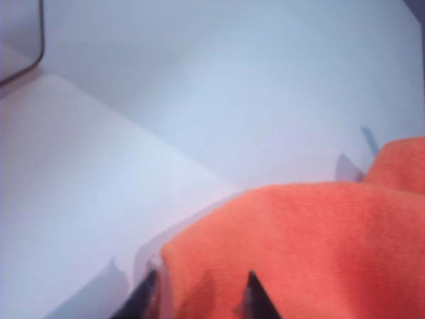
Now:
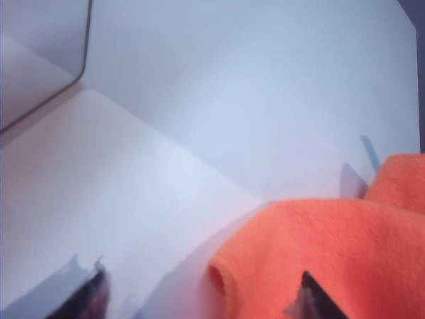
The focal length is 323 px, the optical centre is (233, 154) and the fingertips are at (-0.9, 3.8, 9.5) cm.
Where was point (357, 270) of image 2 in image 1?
[347, 258]
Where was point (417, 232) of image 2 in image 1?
[413, 212]
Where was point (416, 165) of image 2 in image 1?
[412, 149]
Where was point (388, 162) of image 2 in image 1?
[384, 148]
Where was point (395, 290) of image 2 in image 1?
[389, 277]
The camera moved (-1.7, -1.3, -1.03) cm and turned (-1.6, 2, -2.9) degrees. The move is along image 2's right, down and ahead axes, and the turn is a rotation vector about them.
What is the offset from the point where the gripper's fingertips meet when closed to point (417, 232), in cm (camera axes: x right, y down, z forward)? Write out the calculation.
Same point in image 1: (413, 212)
Lens distortion: small
With the camera's turn undone = (413, 212) rotated by (1.6, -2, 2.9) degrees = (395, 210)
Shift in x = 395 - 417 = -22 px
Pixels from centre = 395 - 233 = 162 px
Depth = (focal length · move right - pixels from centre · move ahead) / shift = (323 · (-1.7) - 162 · (-1.03)) / (-22) = (-549.1 - (-166.86)) / (-22) = -382.24 / (-22) = 17.4 cm
Right of the camera ≈ 9.8 cm
Down from the camera ≈ 4.1 cm
Offset = (right, down, depth) - fingertips = (9.8, 4.1, 17.4) - (-0.9, 3.8, 9.5) = (10.7, 0.3, 7.9) cm
Between the fingers? no
